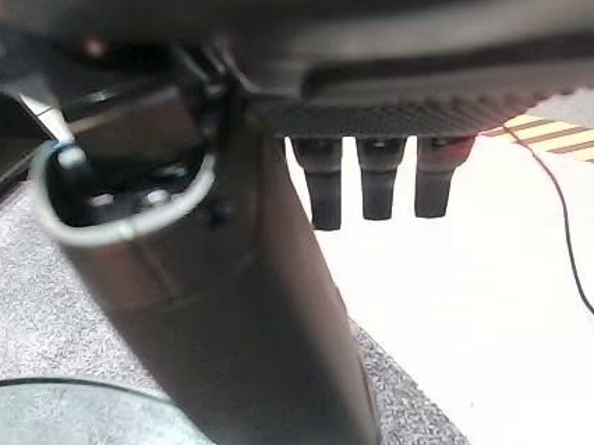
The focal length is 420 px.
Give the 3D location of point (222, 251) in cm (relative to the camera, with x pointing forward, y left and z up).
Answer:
(6.4, 1.1, -0.4)

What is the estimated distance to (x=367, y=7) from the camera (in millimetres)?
52

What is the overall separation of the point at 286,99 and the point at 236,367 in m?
0.04

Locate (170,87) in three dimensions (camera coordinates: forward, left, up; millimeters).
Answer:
(59, 16, 18)

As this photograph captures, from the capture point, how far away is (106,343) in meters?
0.74

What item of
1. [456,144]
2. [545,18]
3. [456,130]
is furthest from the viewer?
[456,144]

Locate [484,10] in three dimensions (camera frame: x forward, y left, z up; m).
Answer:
(0.052, -0.023, 0.026)

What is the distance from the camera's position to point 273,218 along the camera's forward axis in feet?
0.23

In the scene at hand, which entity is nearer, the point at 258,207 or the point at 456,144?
the point at 258,207

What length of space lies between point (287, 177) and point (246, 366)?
3.5 centimetres

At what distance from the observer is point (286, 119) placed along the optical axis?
6.9cm

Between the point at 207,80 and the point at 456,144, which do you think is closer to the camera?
the point at 207,80

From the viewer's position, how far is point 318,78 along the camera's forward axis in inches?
2.36

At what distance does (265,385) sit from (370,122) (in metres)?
0.05

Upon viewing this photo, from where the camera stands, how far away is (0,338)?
2.750ft

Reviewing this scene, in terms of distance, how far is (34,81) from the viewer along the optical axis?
6.1cm

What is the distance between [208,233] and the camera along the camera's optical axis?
2.46 inches

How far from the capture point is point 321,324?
79 millimetres

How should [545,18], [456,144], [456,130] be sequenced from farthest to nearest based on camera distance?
[456,144]
[456,130]
[545,18]
